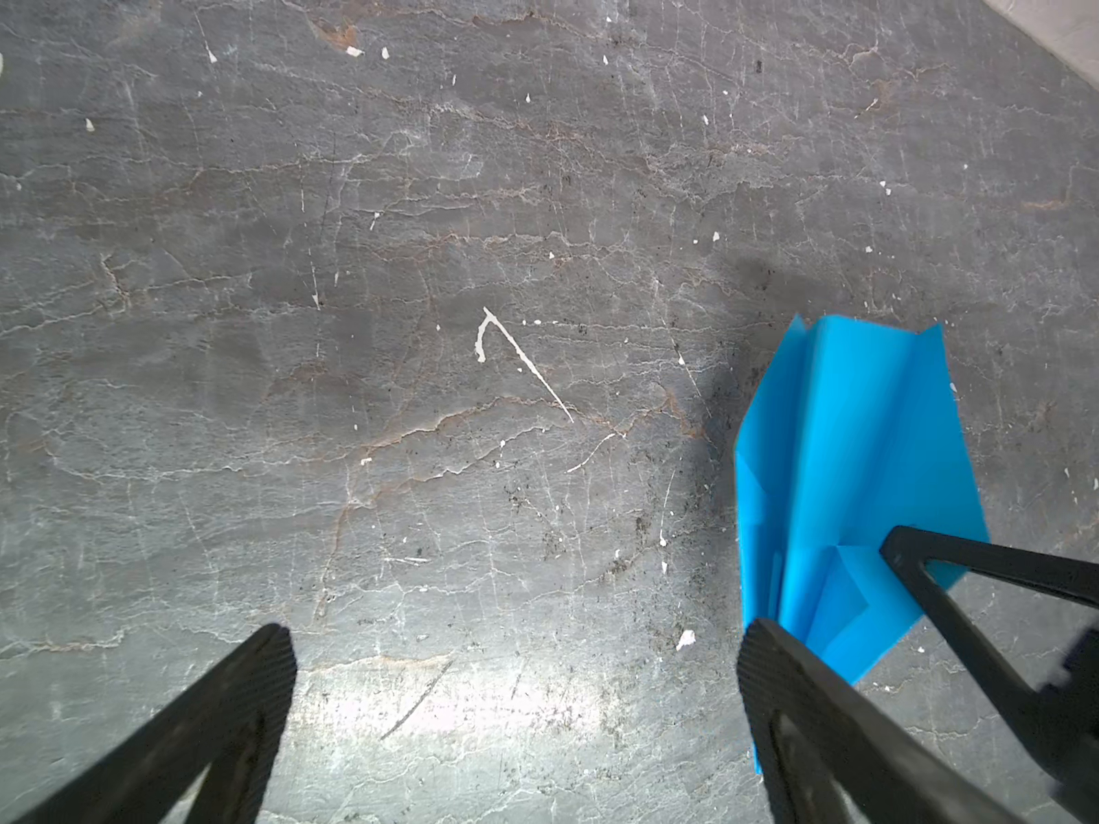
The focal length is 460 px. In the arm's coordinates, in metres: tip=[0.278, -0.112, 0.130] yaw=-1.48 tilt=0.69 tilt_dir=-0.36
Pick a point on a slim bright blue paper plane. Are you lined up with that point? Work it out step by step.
Slim bright blue paper plane: at (851, 453)
Spot straight below the gripper: (424, 552)
Offset right in the picture ~ 0.188 m
Offset up in the picture ~ 0.039 m
Picture right, in the arm's axes = (cos(yaw), sin(yaw)) = (cos(-1.48), sin(-1.48)) = (0.091, -0.996)
Picture up, in the arm's axes = (-sin(yaw), cos(yaw)) = (0.996, 0.091)
Move = offset right * picture right + offset up * picture up = 0.188 * (0.091, -0.996) + 0.039 * (0.996, 0.091) = (0.056, -0.184) m
Target = tip + move = (0.278, -0.112) + (0.056, -0.184) = (0.334, -0.296) m
Distance to move = sqrt(0.056**2 + (-0.184)**2) = 0.192 m
Lined up (within 0.02 m)? 0.192 >= 0.02, so no
